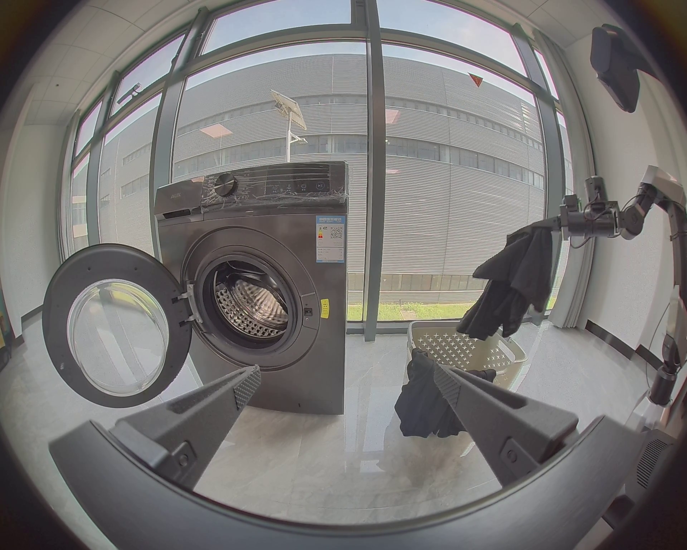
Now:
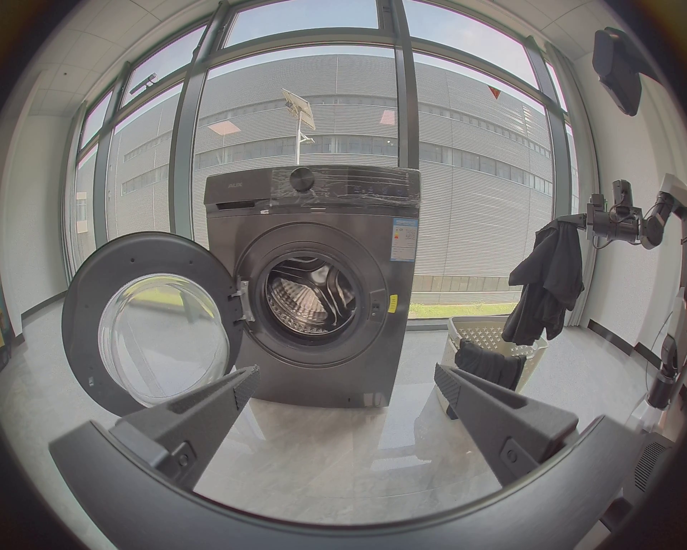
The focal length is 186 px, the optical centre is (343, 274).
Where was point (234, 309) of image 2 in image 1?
[179, 311]
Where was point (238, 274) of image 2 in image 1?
[186, 277]
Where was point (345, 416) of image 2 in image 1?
[298, 420]
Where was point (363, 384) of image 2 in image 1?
[311, 390]
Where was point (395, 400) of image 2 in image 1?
[354, 407]
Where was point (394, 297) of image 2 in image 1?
[325, 301]
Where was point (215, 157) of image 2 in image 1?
[191, 163]
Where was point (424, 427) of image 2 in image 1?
[379, 439]
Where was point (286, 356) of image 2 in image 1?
[233, 357]
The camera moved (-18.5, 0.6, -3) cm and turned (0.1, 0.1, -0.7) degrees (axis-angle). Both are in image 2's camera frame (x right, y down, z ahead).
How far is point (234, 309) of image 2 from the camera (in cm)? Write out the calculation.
Match in image 1: (179, 311)
Lens distortion: too large to triangulate
Depth by eye ≈ 46.0 cm
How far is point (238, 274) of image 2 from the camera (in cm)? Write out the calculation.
Match in image 1: (186, 277)
Lens distortion: too large to triangulate
Depth by eye ≈ 49.3 cm
